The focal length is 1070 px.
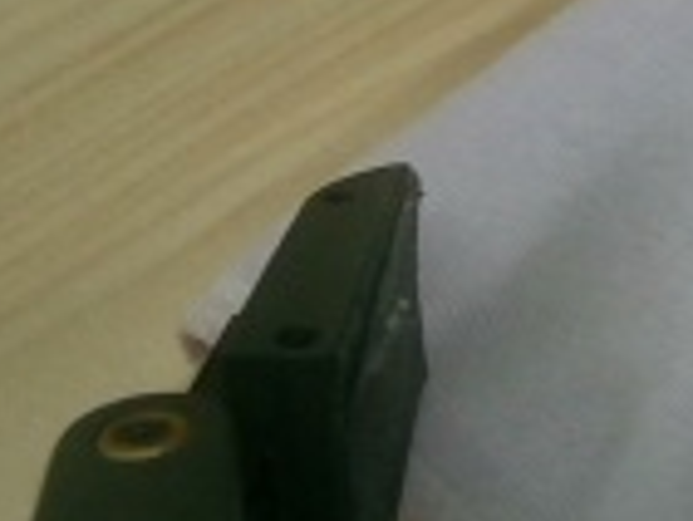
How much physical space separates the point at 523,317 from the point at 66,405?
0.052 meters

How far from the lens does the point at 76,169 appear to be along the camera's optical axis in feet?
0.458

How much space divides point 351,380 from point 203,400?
0.010 m

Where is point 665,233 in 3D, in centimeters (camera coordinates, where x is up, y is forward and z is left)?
(0.3, 13.2, -4.1)

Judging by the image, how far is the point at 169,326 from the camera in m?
0.132

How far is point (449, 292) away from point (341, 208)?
0.032m

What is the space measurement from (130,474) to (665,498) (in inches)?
2.58

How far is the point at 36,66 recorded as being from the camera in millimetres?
145

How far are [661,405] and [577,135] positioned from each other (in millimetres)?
37

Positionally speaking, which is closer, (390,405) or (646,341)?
(390,405)

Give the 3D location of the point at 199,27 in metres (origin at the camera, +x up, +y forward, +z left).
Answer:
(0.032, 0.150, 0.020)

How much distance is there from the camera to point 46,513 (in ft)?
0.215

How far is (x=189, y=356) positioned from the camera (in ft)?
0.427

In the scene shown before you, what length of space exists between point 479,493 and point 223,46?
0.073m

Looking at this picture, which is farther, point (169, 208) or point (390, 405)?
point (169, 208)

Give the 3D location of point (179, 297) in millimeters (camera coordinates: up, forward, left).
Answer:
(-4, 133, 19)

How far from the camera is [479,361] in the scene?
0.120 m

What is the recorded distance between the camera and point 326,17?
15.3cm

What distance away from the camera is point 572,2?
6.25 inches

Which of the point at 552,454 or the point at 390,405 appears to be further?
the point at 552,454

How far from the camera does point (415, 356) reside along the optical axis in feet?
0.328

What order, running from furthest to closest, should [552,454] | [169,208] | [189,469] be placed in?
[169,208] → [552,454] → [189,469]

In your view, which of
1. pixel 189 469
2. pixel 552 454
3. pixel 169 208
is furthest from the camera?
pixel 169 208
